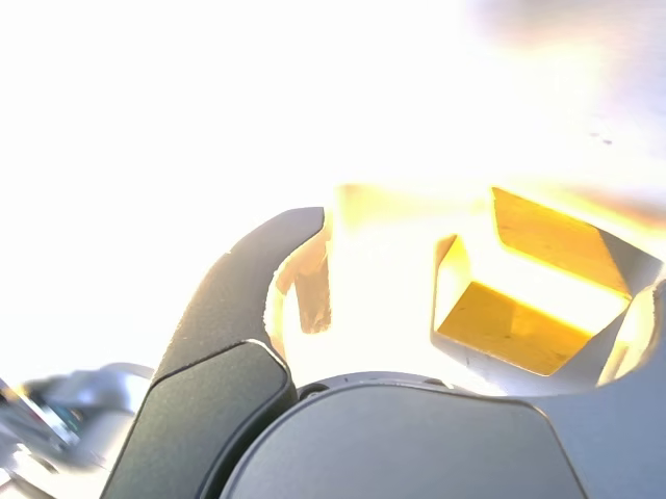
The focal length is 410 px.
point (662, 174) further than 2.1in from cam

yes

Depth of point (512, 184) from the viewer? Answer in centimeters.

about 14.0cm

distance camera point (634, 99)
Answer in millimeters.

about 114mm

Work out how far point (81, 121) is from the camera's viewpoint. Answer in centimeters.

about 17.4cm

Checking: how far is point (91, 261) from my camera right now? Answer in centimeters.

about 22.7cm

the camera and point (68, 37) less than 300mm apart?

yes

